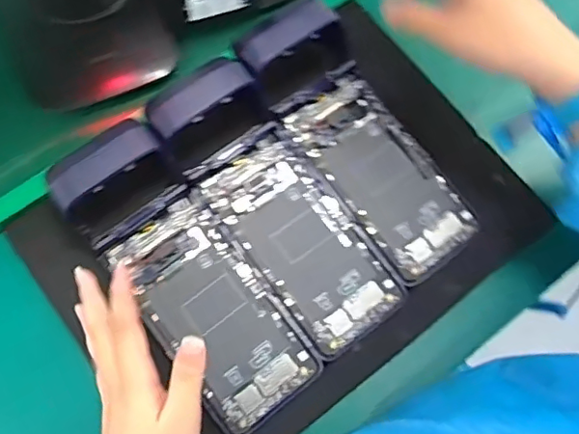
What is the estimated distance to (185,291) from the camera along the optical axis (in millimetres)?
387

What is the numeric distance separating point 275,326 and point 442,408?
0.393 ft

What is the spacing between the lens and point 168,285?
15.20 inches

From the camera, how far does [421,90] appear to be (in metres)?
0.472

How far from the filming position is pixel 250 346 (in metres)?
0.383

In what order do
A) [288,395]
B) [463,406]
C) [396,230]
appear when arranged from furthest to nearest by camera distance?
[396,230]
[288,395]
[463,406]

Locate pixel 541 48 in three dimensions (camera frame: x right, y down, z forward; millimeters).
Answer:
(154, -103, 349)

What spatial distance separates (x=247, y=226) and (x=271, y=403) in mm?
124

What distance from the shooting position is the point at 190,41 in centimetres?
44.9

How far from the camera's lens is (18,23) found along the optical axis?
16.63 inches

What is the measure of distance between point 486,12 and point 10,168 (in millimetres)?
347

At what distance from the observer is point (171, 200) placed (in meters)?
0.395

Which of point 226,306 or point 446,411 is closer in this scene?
point 446,411

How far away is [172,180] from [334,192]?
0.400ft

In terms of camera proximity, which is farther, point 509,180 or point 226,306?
point 509,180

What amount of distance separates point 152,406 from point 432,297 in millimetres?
227

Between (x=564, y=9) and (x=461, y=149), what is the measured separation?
20.5 centimetres

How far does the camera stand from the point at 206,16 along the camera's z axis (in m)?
0.427

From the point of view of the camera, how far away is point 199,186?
1.338 feet

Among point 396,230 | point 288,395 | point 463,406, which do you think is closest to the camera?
point 463,406

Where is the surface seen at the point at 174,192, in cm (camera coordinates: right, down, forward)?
(-8.2, -1.8, 39.5)

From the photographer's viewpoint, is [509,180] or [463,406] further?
[509,180]

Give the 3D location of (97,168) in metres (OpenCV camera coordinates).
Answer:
(-0.131, -0.033, 0.376)
